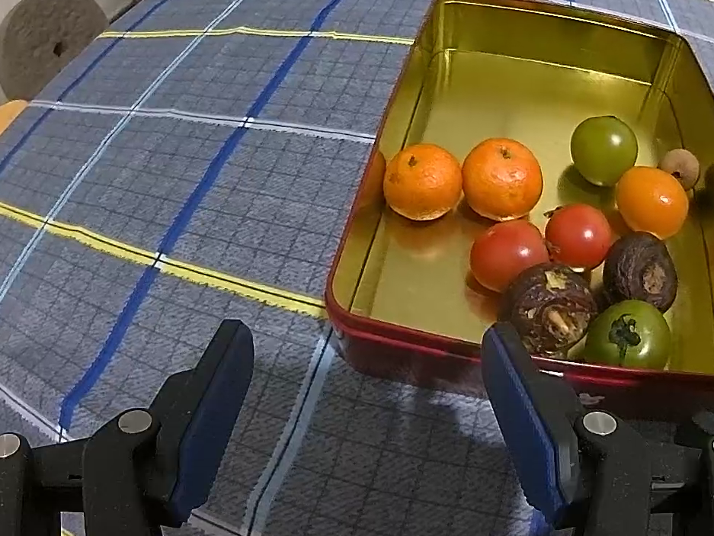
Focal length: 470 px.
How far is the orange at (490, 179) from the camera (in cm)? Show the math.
Actual size ~ 3.8 cm
Opposite edges: (462, 179), (542, 179)
Apparent size = 542 - 462 = 80 px
Distance = focal length * actual size / apparent size = 470 * 3.8 / 80 = 22.3 cm
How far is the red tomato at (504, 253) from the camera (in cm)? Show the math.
Actual size ~ 3.3 cm
Opposite edges: (473, 273), (539, 231)
Apparent size = sqrt((539 - 473)**2 + (273 - 231)**2) = 78 px
Distance = focal length * actual size / apparent size = 470 * 3.3 / 78 = 19.9 cm
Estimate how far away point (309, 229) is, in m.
0.235
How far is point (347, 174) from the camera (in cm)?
25.7
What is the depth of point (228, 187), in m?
0.259
